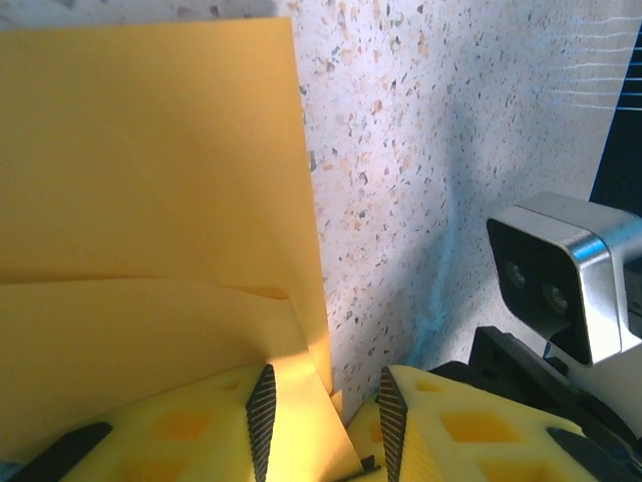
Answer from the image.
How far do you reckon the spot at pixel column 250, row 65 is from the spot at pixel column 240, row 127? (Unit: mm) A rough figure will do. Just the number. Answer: 11
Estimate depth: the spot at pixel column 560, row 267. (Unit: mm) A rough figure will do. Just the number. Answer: 105
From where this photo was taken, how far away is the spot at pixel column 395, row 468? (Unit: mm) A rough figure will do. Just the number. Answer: 76
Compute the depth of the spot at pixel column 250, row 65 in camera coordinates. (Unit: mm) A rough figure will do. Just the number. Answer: 72
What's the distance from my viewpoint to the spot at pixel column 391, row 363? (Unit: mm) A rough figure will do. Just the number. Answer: 156
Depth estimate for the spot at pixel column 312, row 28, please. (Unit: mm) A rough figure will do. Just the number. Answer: 81
